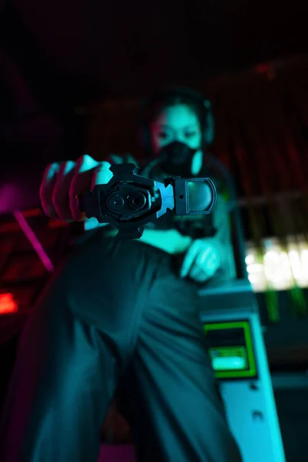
**The headphone ear cup seen at <209, 128> is how far from the camera? Answer in inches.**
53.9 inches

**Given 80 inches, is the wireless headphone nearer the camera than that?**
yes

**Compute the depth of the surface at <49, 323> in camera coordinates. Answer in inches.**
35.8 inches

